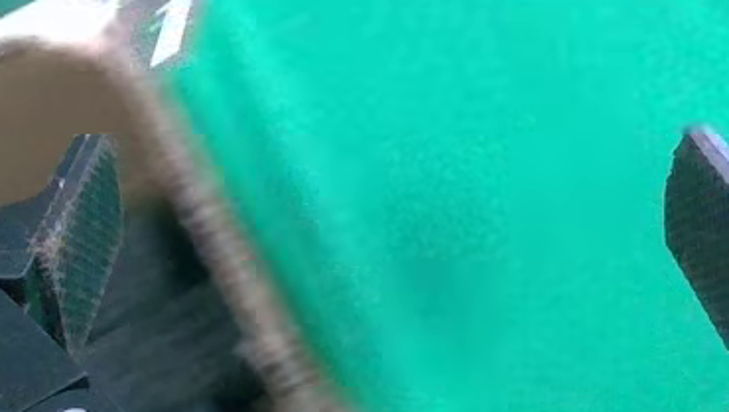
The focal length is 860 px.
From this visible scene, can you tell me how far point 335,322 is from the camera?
426mm

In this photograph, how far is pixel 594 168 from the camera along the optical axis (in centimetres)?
44.3

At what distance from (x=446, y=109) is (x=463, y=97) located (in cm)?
1.2

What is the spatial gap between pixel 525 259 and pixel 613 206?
0.054 m

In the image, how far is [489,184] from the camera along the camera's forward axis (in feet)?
1.442

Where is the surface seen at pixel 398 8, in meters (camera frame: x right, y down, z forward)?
(0.018, -0.107, 0.456)

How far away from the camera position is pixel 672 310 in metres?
0.432

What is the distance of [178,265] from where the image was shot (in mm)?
418

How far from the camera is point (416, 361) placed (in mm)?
422

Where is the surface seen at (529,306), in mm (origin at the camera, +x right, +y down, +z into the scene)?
(80, 48, 427)

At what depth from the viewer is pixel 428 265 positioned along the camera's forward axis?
43.1 cm

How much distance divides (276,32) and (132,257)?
138mm

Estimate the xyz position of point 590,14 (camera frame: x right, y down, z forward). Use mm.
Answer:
(122, -104, 461)

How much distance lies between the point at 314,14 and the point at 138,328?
184 mm

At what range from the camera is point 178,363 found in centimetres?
41.2

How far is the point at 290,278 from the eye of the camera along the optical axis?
42.8 centimetres
